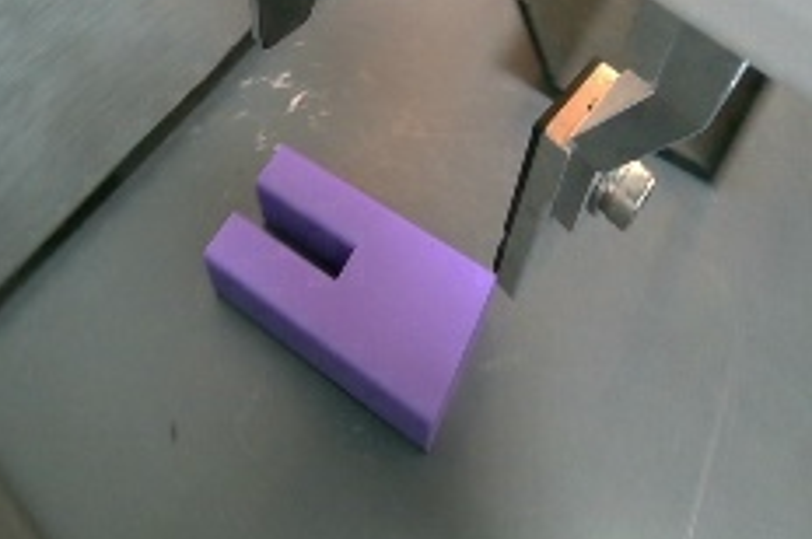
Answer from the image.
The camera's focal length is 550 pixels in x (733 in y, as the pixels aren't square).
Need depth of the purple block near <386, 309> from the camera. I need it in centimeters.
That's 19.8 cm.

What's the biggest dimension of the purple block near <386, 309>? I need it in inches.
I'd say 3.9 in.

